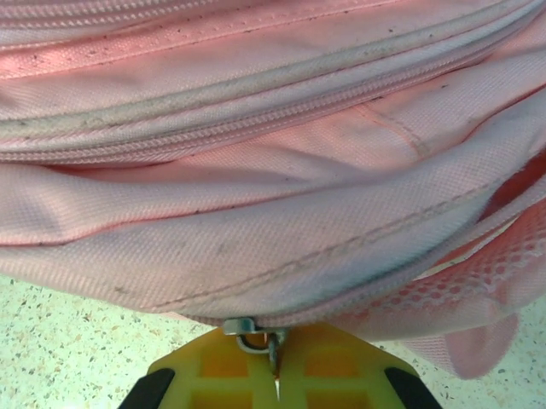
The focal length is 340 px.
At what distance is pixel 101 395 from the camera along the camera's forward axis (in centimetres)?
17.7

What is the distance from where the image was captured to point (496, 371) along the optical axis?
0.168 m

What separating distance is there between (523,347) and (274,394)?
0.177 metres

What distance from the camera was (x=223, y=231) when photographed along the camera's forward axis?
2.89 inches

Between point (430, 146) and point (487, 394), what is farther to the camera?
point (487, 394)

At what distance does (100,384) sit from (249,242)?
0.539ft

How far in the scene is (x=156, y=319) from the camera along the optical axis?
184 mm

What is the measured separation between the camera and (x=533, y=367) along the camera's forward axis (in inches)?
6.61

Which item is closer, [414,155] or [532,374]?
[414,155]

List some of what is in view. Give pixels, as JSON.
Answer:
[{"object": "backpack", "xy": [256, 214]}]

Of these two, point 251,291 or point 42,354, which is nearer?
point 251,291

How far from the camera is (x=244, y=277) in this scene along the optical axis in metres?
0.072

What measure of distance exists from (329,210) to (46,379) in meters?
0.197

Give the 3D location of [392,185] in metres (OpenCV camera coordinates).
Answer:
(0.028, -0.005, 0.080)

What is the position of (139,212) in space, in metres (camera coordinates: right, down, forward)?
(-0.030, 0.001, 0.075)

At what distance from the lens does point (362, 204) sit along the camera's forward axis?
0.253 feet

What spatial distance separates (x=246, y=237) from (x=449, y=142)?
0.060 metres

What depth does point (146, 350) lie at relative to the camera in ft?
0.595
